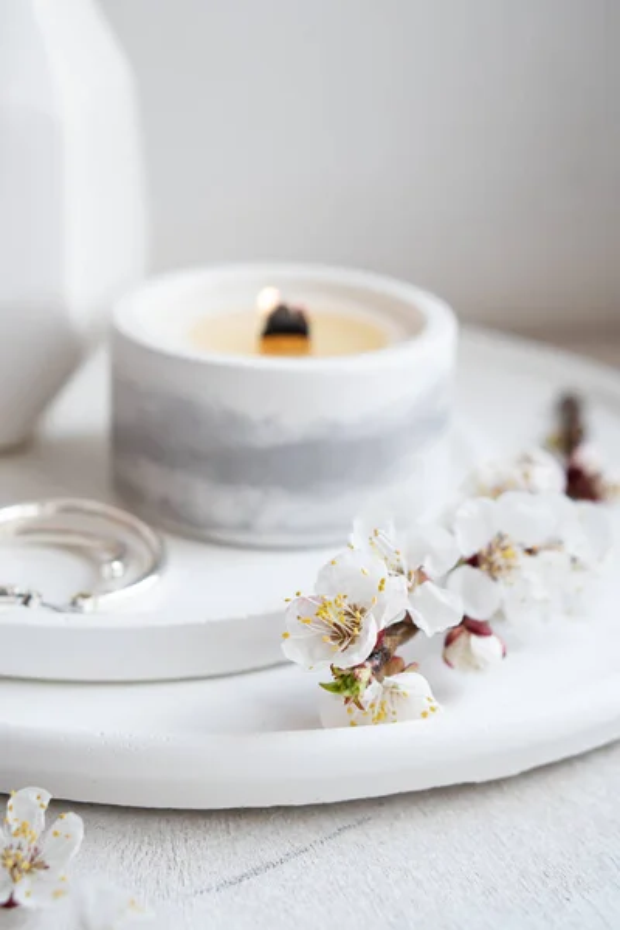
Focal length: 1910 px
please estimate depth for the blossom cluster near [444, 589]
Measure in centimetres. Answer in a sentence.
The blossom cluster near [444, 589] has a depth from the camera of 44.2 cm.

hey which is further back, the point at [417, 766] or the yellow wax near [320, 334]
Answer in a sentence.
Comparing the point at [417, 766] with the yellow wax near [320, 334], the object at greater depth is the yellow wax near [320, 334].

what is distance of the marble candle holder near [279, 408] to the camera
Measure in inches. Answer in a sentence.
In this image, the depth of the marble candle holder near [279, 408] is roughly 19.3 in.

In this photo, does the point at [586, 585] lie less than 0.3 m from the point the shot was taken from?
No.

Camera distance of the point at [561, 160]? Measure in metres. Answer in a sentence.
The point at [561, 160] lies at roughly 0.706 m from the camera.

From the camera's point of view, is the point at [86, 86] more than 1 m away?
No.

